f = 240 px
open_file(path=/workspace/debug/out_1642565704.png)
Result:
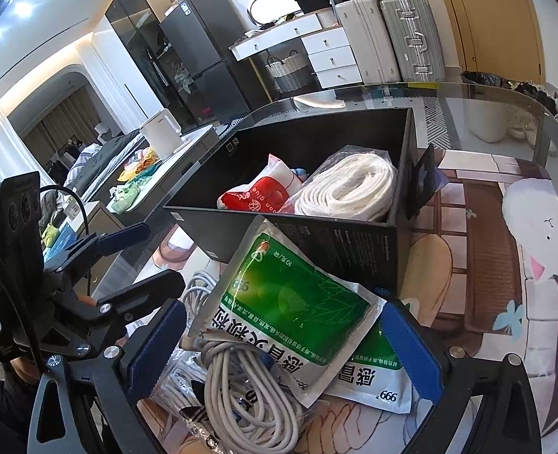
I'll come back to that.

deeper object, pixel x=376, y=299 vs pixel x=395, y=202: Pixel x=376, y=299.
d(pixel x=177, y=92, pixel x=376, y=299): 3.062 m.
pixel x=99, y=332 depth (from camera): 0.082 m.
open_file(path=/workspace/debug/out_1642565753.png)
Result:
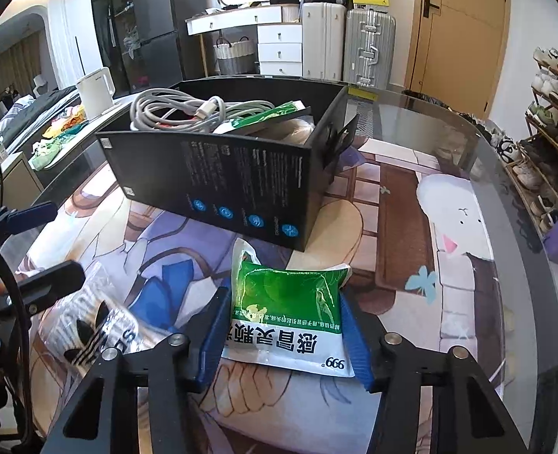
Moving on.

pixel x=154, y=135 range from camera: 0.121 m.
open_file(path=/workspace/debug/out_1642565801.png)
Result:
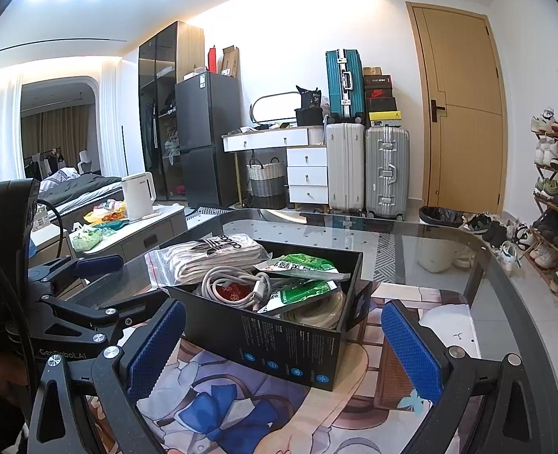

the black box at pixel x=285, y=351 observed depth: 0.161 m.
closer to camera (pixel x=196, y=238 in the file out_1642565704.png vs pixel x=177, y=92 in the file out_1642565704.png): Pixel x=196, y=238 in the file out_1642565704.png.
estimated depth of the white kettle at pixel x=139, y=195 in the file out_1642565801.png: 1.033 m.
